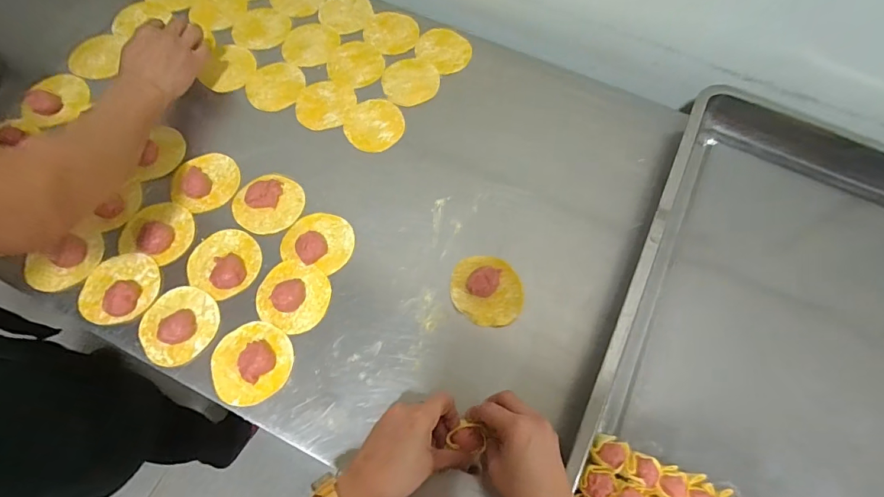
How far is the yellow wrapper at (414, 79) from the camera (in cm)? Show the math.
Endpoints: (380, 82), (440, 82)
True size ~ 8.6 cm
Size in pixels = 440 - 380 = 60 px
Focal length ~ 440 px
Distance = focal length * true size / size in pixels = 440 * 8.6 / 60 = 63.1 cm
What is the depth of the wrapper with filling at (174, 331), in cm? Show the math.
Endpoints: (147, 358), (210, 295)
True size ~ 9.7 cm
Size in pixels = sqrt((210 - 147)**2 + (358 - 295)**2) = 89 px
Distance = focal length * true size / size in pixels = 440 * 9.7 / 89 = 48.0 cm
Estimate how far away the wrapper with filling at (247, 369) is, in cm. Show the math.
Endpoints: (252, 321), (252, 406)
True size ~ 9.0 cm
Size in pixels = 406 - 321 = 85 px
Distance = focal length * true size / size in pixels = 440 * 9.0 / 85 = 46.6 cm
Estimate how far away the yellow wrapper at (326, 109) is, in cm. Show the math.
Endpoints: (295, 103), (357, 103)
True size ~ 8.6 cm
Size in pixels = 357 - 295 = 62 px
Distance = focal length * true size / size in pixels = 440 * 8.6 / 62 = 61.0 cm
